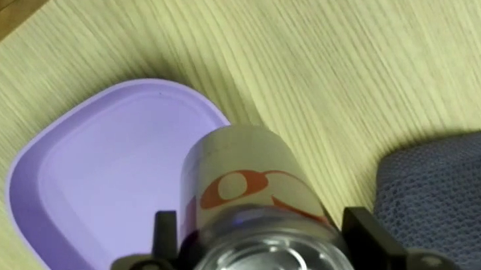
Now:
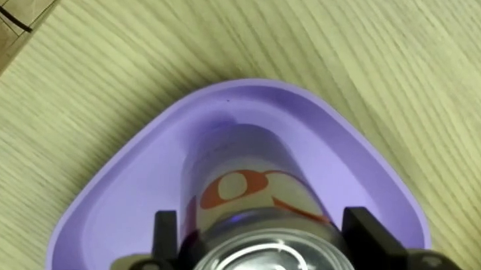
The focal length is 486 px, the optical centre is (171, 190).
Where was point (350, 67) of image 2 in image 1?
[253, 89]
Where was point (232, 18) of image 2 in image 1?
[173, 35]
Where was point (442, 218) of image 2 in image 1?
hidden
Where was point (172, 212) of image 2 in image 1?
on the gripper
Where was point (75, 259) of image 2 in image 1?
[31, 185]
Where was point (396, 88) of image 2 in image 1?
[285, 112]
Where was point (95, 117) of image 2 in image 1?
[64, 84]
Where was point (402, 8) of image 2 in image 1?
[296, 54]
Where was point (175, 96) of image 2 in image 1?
[124, 82]
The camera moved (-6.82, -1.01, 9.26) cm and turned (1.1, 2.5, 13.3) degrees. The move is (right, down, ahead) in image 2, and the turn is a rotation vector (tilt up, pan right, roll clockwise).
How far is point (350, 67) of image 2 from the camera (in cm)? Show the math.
In image 1: (253, 89)
Lens distortion: small
With the camera's turn undone = (253, 89) rotated by (-1.1, -2.5, -13.3) degrees = (207, 86)
Parallax in x = 207 - 350 = -143 px
Pixels from centre = 207 - 171 = 36 px
Depth = (focal length * move right - pixels from centre * move ahead) / parallax = (486 * (-6.82) - 36 * 9.26) / (-143) = (-3314.52 - 333.36) / (-143) = -3647.88 / (-143) = 25.5 cm
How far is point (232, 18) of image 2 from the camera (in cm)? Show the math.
In image 1: (173, 35)
Lens distortion: small
With the camera's turn undone = (173, 35) rotated by (-1.1, -2.5, -13.3) degrees = (117, 51)
Parallax in x = 117 - 232 = -115 px
Pixels from centre = 117 - 171 = -54 px
Depth = (focal length * move right - pixels from centre * move ahead) / parallax = (486 * (-6.82) - (-54) * 9.26) / (-115) = (-3314.52 - (-500.04)) / (-115) = -2814.48 / (-115) = 24.5 cm
